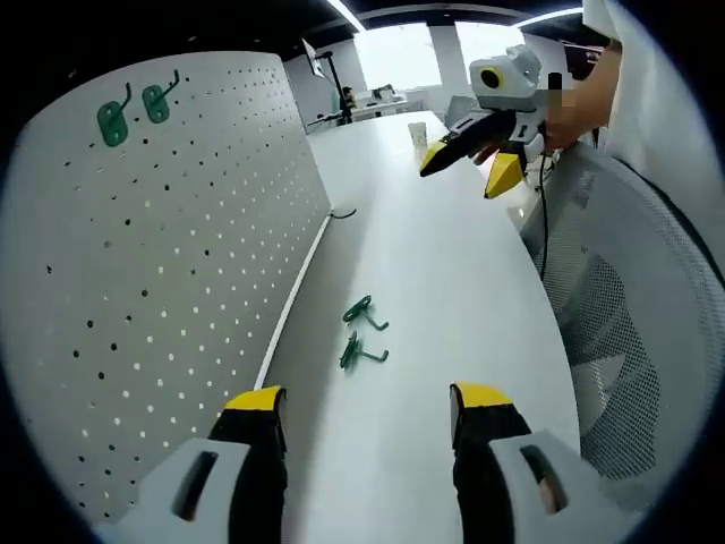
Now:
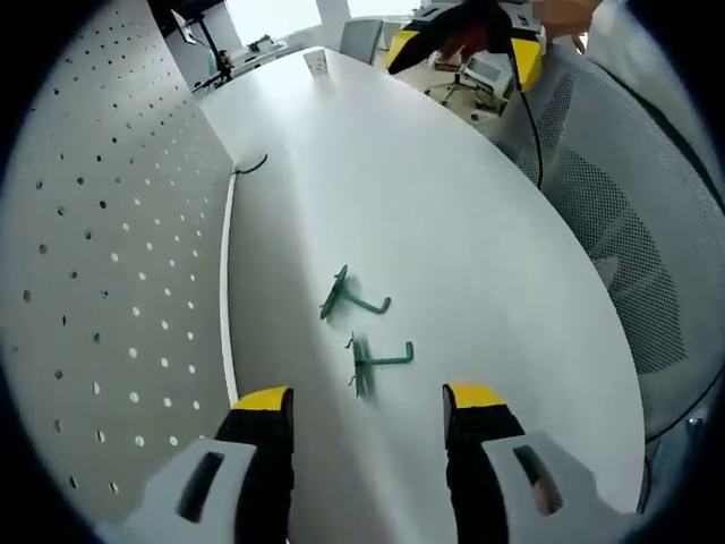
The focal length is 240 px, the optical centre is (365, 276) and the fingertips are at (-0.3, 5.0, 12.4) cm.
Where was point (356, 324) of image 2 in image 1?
[362, 330]
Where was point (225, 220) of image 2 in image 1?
[310, 252]
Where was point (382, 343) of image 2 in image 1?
[371, 346]
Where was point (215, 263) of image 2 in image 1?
[285, 288]
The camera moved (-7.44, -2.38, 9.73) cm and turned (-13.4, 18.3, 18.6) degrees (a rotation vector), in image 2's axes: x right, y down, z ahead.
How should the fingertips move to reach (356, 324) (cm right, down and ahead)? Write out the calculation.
In image 1: (362, 330)
Lens distortion: small
Corrected for the turn = (362, 330) rotated by (13.4, -18.3, -18.6) degrees = (294, 285)
Disparity in x = 294 - 356 = -62 px
Pixels from centre = 294 - 365 = -71 px
Depth = (focal length * move right - pixels from centre * move ahead) / disparity = (240 * (-7.44) - (-71) * 9.73) / (-62) = (-1785.6 - (-690.83)) / (-62) = -1094.77 / (-62) = 17.7 cm
Right of the camera = (x - centre x) * depth / focal length = (356 - 365) * 17.7 / 240 = -0.7 cm
Down from the camera = (y - centre y) * depth / focal length = (324 - 276) * 17.7 / 240 = 3.5 cm
From the fingertips = (right, down, depth) - fingertips = (-0.7, 3.5, 17.7) - (-0.3, 5.0, 12.4) = (-0.4, -1.5, 5.3) cm
Between the fingers? no
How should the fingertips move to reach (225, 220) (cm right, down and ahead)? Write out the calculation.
In image 1: (310, 252)
Lens distortion: too large to triangulate
Depth ≈ 25.1 cm
Right of the camera ≈ -17.0 cm
Down from the camera ≈ -6.9 cm
From the fingertips = (right, down, depth) - fingertips = (-17.0, -6.9, 25.1) - (-0.3, 5.0, 12.4) = (-16.7, -11.9, 12.7) cm
Between the fingers? no
